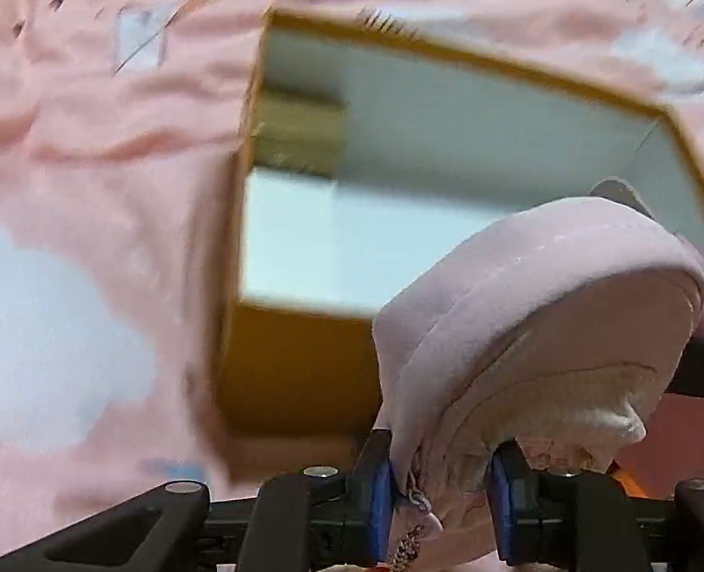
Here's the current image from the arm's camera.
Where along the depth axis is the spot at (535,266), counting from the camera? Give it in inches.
From the viewpoint of this photo, the spot at (535,266) is 4.4 in away.

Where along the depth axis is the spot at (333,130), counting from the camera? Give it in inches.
From the viewpoint of this photo, the spot at (333,130) is 15.3 in away.

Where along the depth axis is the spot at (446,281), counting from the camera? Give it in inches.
From the viewpoint of this photo, the spot at (446,281) is 4.7 in away.

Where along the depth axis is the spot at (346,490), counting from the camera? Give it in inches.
From the viewpoint of this photo, the spot at (346,490) is 4.3 in away.

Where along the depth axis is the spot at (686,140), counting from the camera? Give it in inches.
From the viewpoint of this photo, the spot at (686,140) is 15.6 in away.

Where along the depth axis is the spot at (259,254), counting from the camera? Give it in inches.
From the viewpoint of this photo, the spot at (259,254) is 14.0 in away.

